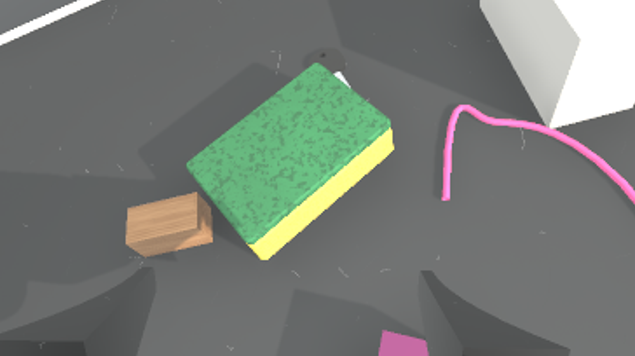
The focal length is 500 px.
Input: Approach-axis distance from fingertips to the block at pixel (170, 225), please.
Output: The block at pixel (170, 225): 91mm.
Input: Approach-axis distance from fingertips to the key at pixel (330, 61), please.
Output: The key at pixel (330, 61): 188mm.
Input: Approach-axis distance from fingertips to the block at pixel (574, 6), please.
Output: The block at pixel (574, 6): 100mm.
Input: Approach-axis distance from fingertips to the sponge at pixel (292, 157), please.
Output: The sponge at pixel (292, 157): 104mm.
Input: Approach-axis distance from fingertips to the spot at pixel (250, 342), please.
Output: The spot at pixel (250, 342): 55mm.
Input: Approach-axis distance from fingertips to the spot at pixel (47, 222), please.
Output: The spot at pixel (47, 222): 129mm.
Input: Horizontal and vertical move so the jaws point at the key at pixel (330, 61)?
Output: 18mm right and 26mm up, then it's aligned.
